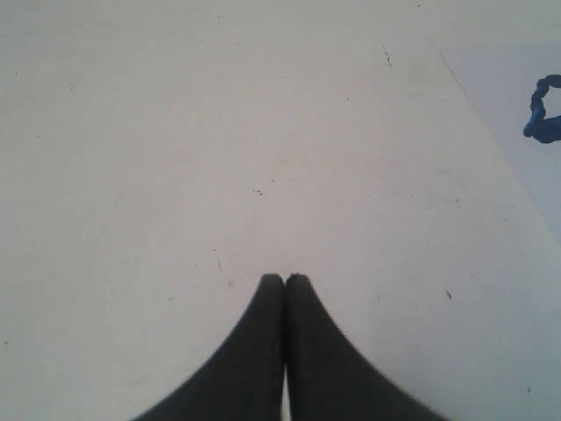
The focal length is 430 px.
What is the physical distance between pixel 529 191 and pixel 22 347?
0.345m

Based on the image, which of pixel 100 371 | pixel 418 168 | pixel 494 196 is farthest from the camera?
pixel 418 168

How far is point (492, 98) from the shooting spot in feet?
1.267

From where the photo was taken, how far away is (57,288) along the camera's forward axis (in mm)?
282

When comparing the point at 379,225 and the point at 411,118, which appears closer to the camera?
the point at 379,225

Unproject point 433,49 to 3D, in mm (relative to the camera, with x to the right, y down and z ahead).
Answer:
(161, -147, 453)

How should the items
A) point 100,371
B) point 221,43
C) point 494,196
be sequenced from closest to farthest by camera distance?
point 100,371
point 494,196
point 221,43

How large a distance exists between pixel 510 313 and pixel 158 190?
0.251 m

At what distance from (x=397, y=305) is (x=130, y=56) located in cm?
39.5

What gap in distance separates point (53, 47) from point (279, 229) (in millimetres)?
392

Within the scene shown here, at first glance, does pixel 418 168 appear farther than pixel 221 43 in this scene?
No

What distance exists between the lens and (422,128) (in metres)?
0.364

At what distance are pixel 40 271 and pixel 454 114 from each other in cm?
34.3

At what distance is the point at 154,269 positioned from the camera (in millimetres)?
286

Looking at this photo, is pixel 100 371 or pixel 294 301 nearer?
pixel 294 301

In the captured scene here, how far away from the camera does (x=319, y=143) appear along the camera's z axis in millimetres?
359

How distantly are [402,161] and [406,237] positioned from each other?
0.074 metres

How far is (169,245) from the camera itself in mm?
298

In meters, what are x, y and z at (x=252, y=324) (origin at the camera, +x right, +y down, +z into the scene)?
(-0.005, 0.027, 0.089)

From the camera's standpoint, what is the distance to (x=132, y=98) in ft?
1.397

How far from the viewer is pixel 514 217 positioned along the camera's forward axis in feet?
0.967

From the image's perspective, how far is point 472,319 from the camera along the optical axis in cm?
24.8

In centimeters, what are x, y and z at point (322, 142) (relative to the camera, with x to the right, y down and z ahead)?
(3.6, -4.0, 35.9)
